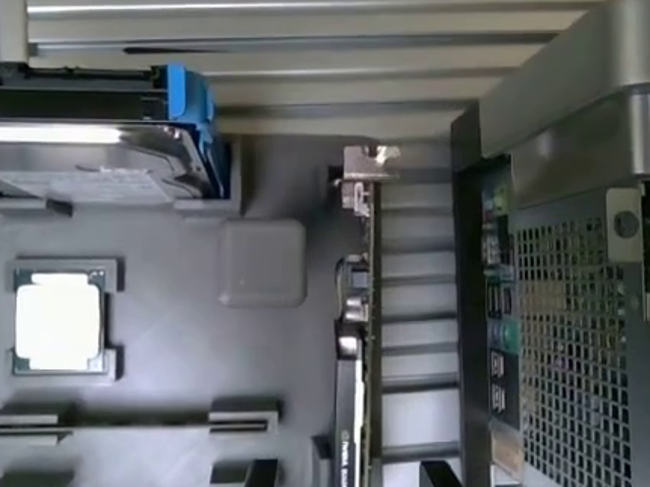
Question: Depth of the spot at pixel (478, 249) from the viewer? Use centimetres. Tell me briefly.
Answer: In camera coordinates, the spot at pixel (478, 249) has a depth of 32.5 centimetres.

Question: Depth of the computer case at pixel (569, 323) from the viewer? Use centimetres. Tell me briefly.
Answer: In camera coordinates, the computer case at pixel (569, 323) has a depth of 24.4 centimetres.

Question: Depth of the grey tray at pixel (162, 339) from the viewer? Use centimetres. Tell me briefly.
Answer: In camera coordinates, the grey tray at pixel (162, 339) has a depth of 32.1 centimetres.

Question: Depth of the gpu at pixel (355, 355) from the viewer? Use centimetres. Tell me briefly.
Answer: In camera coordinates, the gpu at pixel (355, 355) has a depth of 24.8 centimetres.

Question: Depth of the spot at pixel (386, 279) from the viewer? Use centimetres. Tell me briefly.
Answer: In camera coordinates, the spot at pixel (386, 279) has a depth of 34.1 centimetres.

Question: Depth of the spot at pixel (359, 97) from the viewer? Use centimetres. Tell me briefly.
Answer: In camera coordinates, the spot at pixel (359, 97) has a depth of 34.5 centimetres.

